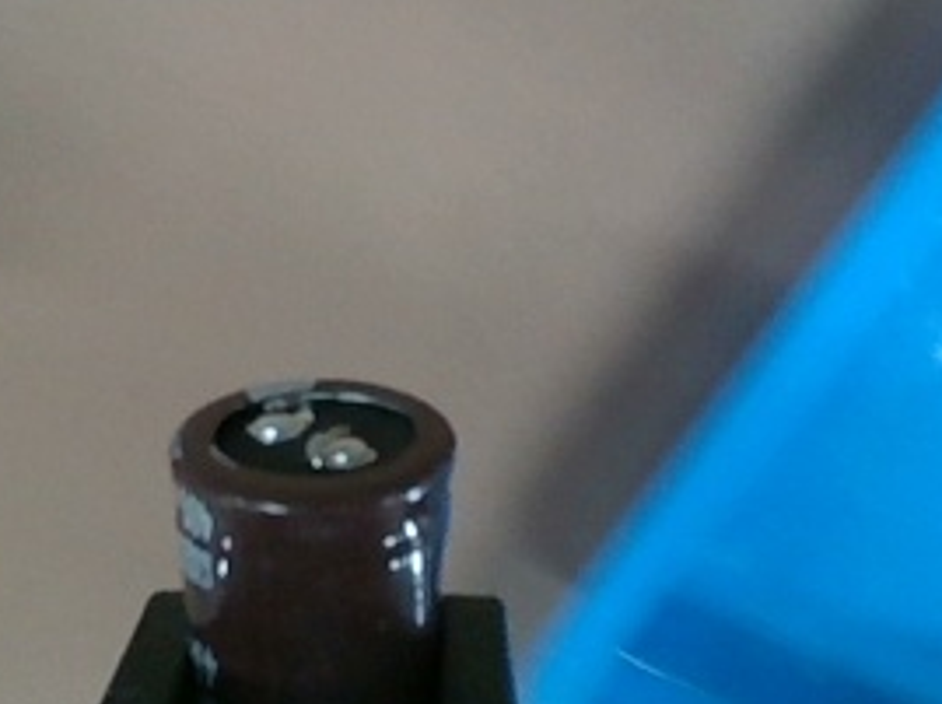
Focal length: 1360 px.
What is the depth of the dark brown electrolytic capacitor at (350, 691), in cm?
14.3
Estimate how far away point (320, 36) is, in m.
0.288
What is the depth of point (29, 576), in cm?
34.0
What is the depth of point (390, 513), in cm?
13.2
